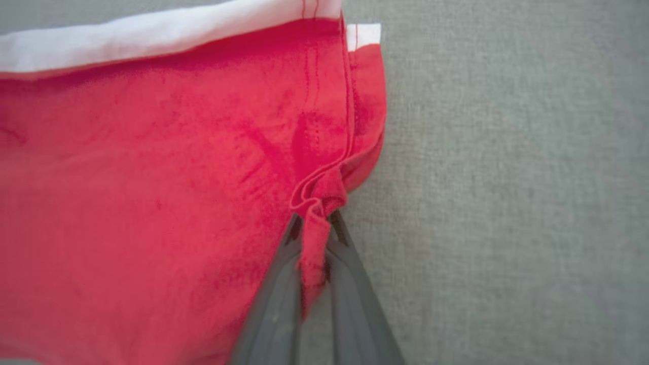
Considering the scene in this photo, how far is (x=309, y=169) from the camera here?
0.312ft

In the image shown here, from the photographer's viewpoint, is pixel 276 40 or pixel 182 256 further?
pixel 276 40

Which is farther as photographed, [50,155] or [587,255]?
[50,155]

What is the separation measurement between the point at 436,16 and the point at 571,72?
0.069 metres

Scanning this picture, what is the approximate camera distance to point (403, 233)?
0.307 ft

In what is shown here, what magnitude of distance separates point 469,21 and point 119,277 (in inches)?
7.77

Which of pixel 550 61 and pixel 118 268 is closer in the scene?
pixel 118 268

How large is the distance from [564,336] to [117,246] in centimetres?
16.5

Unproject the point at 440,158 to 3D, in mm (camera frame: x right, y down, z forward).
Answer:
(48, -9, 101)

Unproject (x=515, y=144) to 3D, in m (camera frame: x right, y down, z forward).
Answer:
(0.079, -0.015, 0.100)

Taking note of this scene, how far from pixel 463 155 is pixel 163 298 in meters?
0.126

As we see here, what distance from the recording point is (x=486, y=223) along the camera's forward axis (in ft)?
0.300

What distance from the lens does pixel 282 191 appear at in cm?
9.6

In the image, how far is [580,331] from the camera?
7.9cm

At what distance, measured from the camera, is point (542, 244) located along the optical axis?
87 mm

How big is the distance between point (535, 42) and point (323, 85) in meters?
0.109

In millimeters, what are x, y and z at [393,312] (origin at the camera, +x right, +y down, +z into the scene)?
(25, 46, 87)

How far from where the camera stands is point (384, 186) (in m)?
0.100

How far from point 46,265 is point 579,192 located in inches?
8.50

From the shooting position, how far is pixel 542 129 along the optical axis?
0.101 meters

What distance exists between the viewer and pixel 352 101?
104 millimetres
